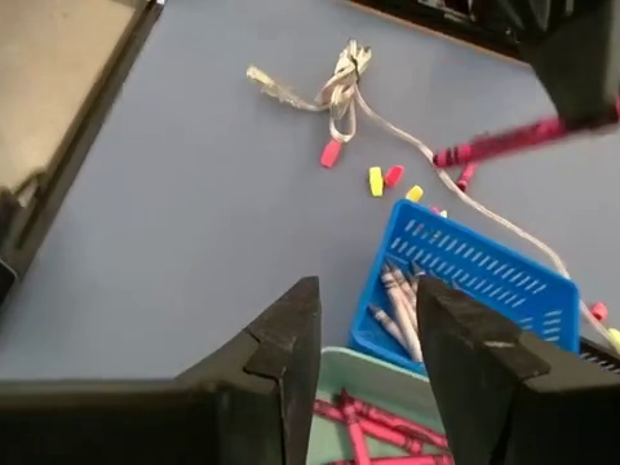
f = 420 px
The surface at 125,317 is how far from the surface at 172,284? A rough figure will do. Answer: About 0.03 metres
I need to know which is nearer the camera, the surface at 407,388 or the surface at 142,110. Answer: The surface at 407,388
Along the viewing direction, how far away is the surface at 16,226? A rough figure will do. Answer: About 0.28 metres
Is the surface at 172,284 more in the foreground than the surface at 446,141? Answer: Yes
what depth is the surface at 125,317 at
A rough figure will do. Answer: About 0.28 metres
